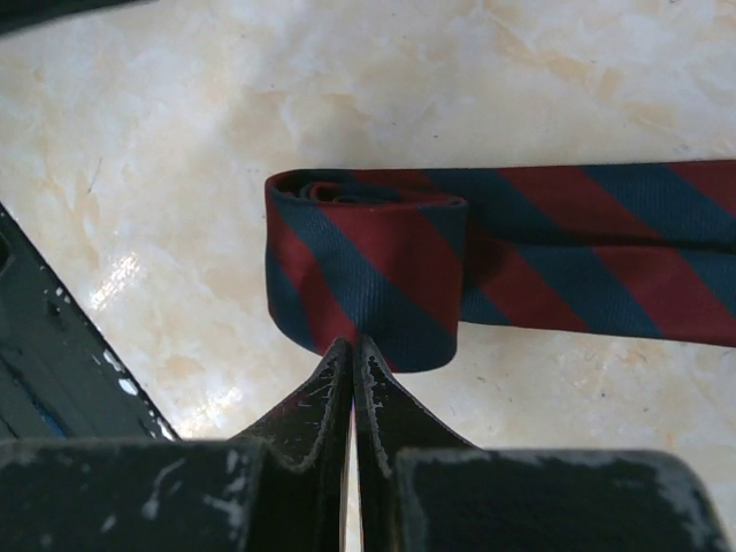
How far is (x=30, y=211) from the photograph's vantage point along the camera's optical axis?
0.266m

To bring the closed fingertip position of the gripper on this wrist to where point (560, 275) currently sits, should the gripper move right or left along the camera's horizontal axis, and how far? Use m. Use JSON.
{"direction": "right", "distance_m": 0.076}

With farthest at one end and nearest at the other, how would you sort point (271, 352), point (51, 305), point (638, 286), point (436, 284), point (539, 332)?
point (51, 305) > point (271, 352) > point (539, 332) > point (638, 286) > point (436, 284)

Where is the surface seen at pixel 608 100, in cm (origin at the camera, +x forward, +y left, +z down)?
(18.2, -8.8, -6.4)

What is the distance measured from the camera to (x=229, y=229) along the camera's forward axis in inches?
9.22

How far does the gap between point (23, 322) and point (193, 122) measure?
0.519 ft

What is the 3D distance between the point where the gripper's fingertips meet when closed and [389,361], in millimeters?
16

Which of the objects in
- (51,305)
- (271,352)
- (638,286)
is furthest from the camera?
(51,305)

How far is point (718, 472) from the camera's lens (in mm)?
192

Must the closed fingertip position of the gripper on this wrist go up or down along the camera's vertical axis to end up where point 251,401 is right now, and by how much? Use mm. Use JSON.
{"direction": "down", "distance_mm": 41}

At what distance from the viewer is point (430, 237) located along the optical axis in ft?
0.499

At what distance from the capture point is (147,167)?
241mm

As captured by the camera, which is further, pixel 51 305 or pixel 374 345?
pixel 51 305

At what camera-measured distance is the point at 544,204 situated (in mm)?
190

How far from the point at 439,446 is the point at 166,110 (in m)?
0.217

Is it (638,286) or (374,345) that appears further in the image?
(638,286)

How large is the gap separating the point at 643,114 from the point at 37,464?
20.4cm

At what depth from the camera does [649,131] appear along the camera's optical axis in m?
0.180

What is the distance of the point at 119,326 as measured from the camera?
0.262 m

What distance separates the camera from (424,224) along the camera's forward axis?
15.1 centimetres

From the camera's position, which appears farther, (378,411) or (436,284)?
(436,284)

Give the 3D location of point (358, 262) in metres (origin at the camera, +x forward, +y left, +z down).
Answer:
(0.152, 0.003, -0.004)

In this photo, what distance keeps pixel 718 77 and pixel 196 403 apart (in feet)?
0.868

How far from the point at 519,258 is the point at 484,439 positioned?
0.274 feet

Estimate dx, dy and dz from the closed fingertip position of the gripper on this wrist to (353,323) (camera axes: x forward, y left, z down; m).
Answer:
(0.008, 0.000, -0.006)

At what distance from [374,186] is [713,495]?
0.182 m

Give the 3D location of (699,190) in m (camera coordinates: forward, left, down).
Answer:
(0.175, -0.118, -0.030)
